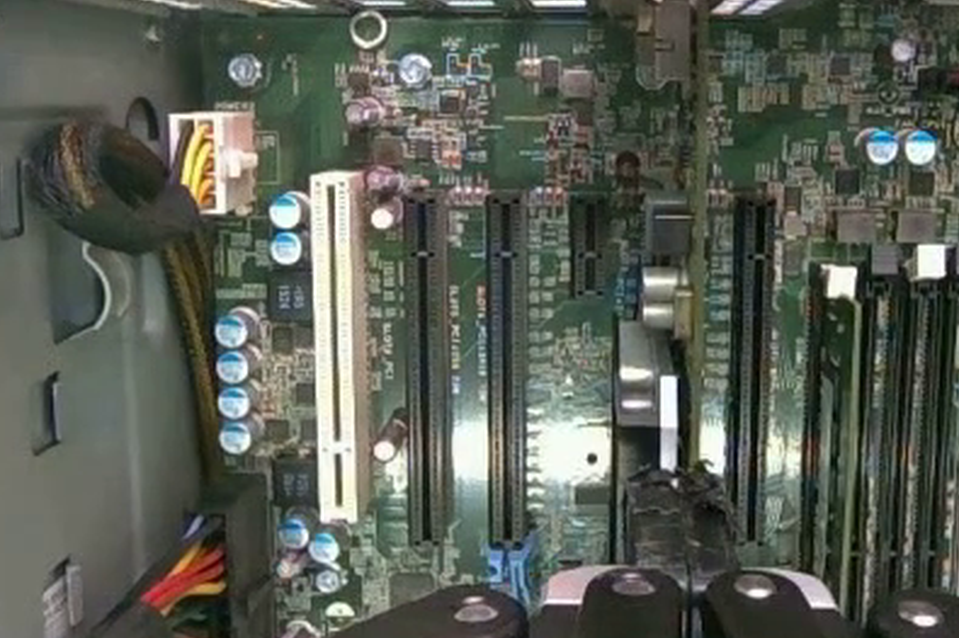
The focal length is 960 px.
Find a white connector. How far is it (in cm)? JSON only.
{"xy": [229, 124], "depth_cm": 22.0}
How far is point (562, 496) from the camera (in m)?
0.247
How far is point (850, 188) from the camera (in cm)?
23.9
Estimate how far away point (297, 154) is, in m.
0.236
